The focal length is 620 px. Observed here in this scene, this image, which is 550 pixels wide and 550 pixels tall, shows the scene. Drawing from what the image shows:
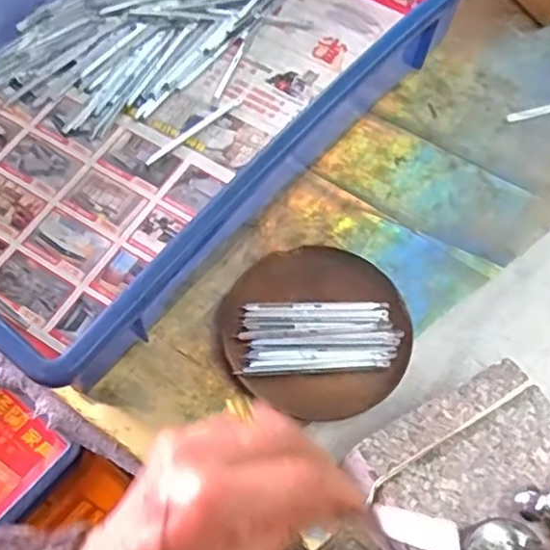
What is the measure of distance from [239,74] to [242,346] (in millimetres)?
227

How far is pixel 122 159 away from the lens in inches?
18.17

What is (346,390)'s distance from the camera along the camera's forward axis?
0.378 m

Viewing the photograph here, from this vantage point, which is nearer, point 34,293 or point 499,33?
point 34,293

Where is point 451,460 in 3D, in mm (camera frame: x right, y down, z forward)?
(88, 94, 310)

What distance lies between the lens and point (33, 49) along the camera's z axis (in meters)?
0.495

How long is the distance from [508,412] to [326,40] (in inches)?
12.97

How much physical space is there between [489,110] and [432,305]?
0.171 m

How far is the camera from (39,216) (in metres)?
0.437

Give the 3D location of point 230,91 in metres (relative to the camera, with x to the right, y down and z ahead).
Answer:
(-0.036, -0.136, 0.497)

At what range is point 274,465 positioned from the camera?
233mm

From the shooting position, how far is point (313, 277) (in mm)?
412

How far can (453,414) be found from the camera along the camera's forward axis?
32.3cm

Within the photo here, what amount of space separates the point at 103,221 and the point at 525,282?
0.287 meters

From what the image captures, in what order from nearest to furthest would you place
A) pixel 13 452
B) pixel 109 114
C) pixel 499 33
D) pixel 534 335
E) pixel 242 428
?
pixel 242 428 < pixel 534 335 < pixel 109 114 < pixel 499 33 < pixel 13 452

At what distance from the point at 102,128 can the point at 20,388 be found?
0.201 metres

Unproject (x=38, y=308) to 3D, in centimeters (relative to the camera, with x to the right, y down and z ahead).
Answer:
(-15.7, 2.3, 40.1)

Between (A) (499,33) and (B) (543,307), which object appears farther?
(A) (499,33)

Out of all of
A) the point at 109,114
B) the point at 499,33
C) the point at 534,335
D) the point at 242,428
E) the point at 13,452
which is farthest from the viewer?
the point at 13,452

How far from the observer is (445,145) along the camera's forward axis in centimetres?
48.8

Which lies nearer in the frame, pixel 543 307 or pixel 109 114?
pixel 543 307

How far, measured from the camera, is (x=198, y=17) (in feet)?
1.718

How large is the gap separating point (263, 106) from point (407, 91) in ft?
0.365
